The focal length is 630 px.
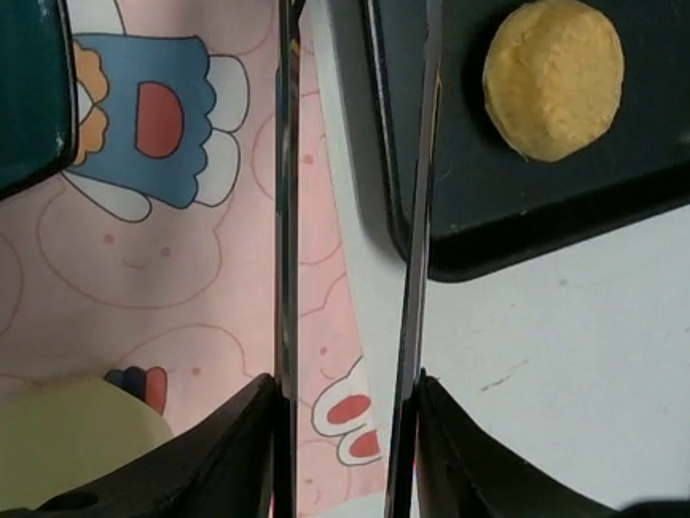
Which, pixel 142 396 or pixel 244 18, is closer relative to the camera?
pixel 244 18

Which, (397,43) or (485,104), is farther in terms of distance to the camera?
(485,104)

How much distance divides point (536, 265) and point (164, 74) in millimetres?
208

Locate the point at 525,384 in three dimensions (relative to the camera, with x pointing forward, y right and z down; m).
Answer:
(0.359, 0.106, 0.074)

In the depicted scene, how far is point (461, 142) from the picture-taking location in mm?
291

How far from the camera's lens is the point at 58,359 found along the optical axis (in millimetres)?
243

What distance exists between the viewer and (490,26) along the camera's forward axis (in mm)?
280

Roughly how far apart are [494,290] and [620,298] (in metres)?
0.099

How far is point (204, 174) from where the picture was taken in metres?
0.248

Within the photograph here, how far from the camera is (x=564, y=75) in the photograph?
258mm

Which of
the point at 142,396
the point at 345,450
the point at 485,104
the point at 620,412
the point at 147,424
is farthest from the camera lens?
the point at 620,412

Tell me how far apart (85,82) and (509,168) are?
0.190 metres

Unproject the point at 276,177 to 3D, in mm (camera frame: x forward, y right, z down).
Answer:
(258, -27, -32)

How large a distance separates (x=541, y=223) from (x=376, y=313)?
94 millimetres

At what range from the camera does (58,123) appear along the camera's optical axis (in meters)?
0.201

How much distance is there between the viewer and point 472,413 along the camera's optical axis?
0.348m

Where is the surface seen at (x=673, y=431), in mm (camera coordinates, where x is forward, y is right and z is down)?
(441, 243, 127)

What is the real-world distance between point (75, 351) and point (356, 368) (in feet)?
0.415

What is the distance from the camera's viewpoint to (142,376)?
260 millimetres

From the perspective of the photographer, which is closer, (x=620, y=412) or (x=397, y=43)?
(x=397, y=43)

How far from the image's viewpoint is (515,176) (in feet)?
1.017

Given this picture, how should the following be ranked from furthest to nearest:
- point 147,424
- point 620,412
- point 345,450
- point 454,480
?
point 620,412, point 345,450, point 147,424, point 454,480

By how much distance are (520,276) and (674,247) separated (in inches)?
4.73
